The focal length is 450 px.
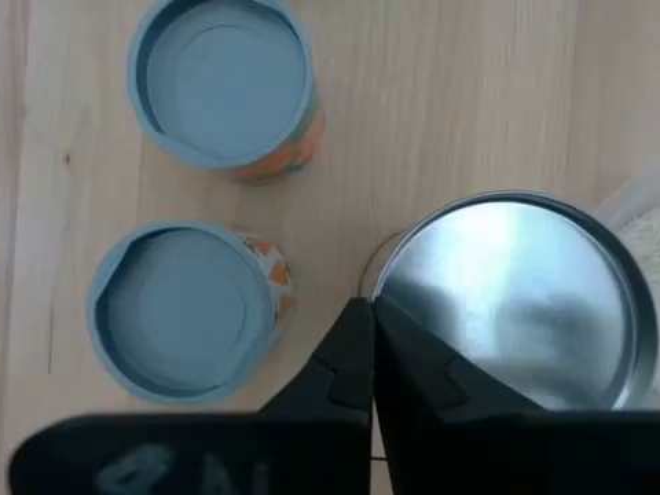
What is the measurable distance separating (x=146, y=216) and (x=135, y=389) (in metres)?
0.132

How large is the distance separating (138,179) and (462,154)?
18.2 centimetres

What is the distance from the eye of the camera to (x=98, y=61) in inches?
10.13

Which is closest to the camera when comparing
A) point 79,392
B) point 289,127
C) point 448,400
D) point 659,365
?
point 448,400

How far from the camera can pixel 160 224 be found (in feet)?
0.493

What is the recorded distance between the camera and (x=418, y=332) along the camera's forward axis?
0.084 m

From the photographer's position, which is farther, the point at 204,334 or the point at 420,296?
the point at 204,334

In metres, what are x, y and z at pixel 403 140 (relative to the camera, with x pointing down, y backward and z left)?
(-0.057, -0.237, -0.039)

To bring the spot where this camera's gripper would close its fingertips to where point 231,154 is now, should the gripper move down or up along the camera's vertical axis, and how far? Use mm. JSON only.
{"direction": "up", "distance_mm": 50}

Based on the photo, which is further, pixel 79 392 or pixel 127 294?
pixel 79 392

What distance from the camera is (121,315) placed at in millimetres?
153

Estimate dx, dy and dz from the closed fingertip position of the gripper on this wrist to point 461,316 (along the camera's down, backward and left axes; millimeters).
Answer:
(0, -8, -22)

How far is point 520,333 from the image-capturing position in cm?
11.8

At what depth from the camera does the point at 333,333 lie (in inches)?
3.27

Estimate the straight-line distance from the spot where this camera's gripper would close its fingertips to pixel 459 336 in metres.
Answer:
0.023

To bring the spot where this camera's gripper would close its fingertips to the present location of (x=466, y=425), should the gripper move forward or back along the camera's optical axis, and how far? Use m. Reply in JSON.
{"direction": "back", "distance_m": 0.057}

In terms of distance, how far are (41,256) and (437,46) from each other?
254 millimetres

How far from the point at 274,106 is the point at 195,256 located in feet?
0.190

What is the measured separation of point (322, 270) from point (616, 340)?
5.85 inches

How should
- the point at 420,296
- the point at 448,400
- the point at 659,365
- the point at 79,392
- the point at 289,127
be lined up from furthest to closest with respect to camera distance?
the point at 79,392
the point at 659,365
the point at 289,127
the point at 420,296
the point at 448,400

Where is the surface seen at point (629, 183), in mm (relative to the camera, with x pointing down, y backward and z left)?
(-34, -232, -160)

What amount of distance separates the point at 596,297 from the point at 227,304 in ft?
0.368

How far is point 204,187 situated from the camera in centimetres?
25.1

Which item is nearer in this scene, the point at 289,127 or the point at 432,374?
the point at 432,374

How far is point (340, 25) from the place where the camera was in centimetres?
23.8

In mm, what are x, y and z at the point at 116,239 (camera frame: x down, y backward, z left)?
(-4, -258, 123)

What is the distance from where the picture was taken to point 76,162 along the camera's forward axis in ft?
0.851
